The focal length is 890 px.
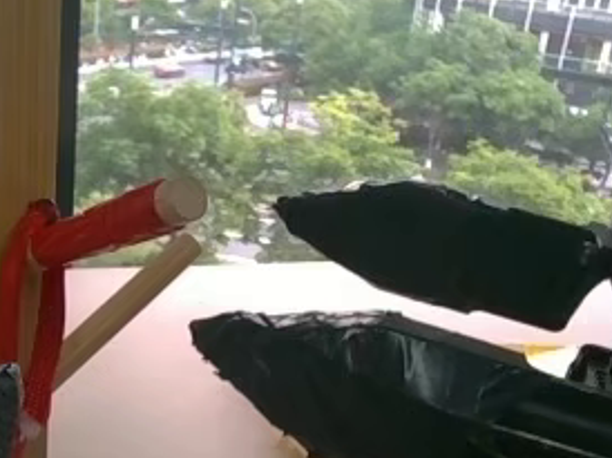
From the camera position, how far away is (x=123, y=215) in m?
0.154

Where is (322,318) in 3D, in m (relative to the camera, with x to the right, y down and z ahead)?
(0.003, 0.016, 0.151)

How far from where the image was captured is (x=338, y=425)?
14.4 centimetres

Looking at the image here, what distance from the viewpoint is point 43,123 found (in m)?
0.183

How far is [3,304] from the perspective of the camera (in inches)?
7.16

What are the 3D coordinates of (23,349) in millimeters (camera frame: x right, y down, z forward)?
(-62, 26, 188)

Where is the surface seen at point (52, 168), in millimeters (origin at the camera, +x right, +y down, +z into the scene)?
(-53, -12, 186)

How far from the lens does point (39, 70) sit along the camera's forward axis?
17.9cm

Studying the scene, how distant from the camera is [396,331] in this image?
0.142 metres

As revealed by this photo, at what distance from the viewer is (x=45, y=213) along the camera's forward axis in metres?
0.179

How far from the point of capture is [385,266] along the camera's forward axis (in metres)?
0.206

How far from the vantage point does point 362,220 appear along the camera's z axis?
0.204 metres
